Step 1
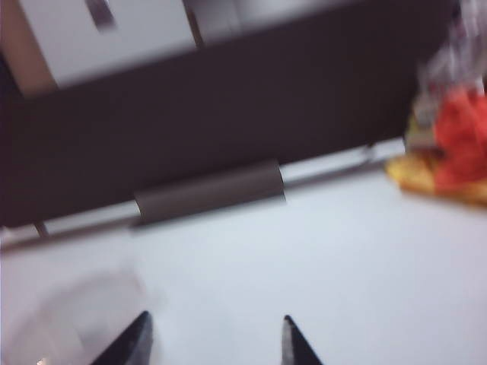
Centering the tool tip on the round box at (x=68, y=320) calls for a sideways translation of 225 millimeters to the left.
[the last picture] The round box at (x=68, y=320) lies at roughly 445 millimeters from the camera.
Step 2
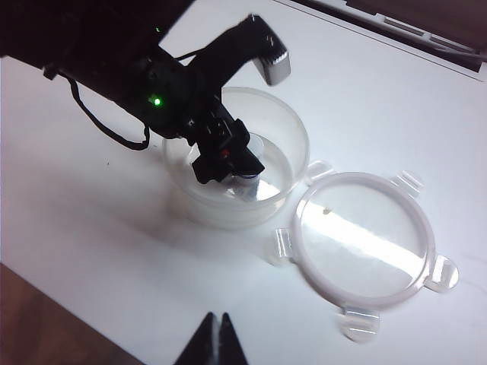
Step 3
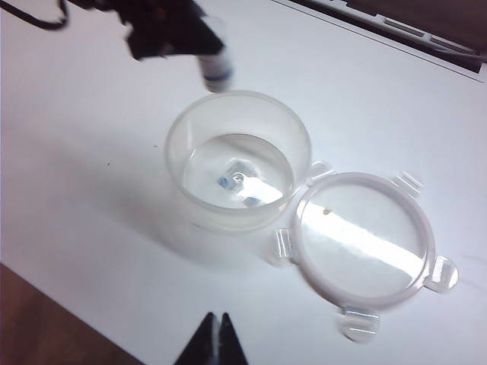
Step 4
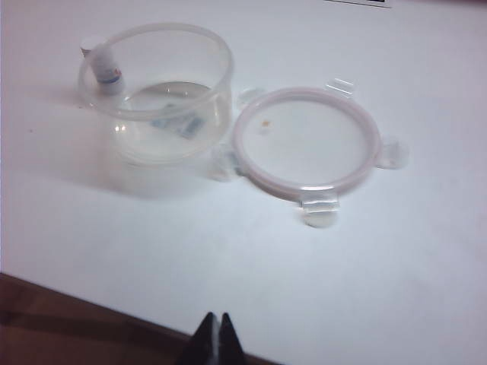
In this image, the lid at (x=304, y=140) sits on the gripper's right.
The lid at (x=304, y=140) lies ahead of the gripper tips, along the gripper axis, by 285 millimeters.
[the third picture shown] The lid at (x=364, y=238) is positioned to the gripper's right.
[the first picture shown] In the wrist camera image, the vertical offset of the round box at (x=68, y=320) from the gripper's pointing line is 303 millimeters down.
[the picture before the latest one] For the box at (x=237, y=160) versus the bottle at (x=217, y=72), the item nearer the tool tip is the bottle.
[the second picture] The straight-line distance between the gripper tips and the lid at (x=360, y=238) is 328 millimeters.
